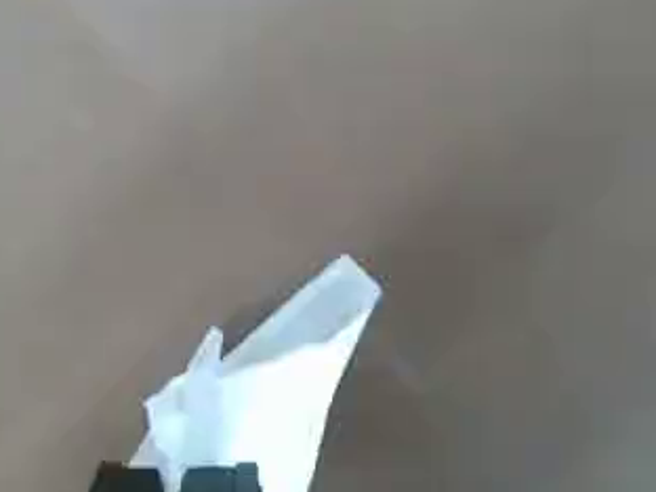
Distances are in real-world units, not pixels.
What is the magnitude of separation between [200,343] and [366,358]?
0.050 meters

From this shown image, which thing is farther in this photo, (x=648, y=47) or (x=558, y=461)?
(x=558, y=461)

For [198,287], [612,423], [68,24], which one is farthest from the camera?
[612,423]

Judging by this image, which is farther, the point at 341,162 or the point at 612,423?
the point at 612,423

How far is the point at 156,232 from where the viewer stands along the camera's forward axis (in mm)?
232

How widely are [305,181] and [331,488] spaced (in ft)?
0.320

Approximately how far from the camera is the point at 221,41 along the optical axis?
0.221 m

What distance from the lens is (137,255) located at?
0.233 metres

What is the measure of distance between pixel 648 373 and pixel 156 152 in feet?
0.526

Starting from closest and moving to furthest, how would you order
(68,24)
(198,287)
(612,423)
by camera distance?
(68,24)
(198,287)
(612,423)

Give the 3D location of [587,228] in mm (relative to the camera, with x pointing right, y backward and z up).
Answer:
(74, -243, 5)

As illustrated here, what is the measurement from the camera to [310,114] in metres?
0.228

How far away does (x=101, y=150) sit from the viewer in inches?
8.86

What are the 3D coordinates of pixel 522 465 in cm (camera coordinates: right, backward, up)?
(5.9, -26.0, -6.8)

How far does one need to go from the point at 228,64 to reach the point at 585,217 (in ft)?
0.363

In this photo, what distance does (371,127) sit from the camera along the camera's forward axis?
0.231 metres

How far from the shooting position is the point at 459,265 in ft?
0.796

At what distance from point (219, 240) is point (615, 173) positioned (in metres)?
0.114

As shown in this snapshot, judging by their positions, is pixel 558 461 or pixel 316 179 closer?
pixel 316 179

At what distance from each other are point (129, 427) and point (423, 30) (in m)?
0.145

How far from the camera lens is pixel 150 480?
13.6 cm

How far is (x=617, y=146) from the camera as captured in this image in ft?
0.783

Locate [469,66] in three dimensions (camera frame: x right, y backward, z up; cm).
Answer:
(3.8, -22.9, 4.9)
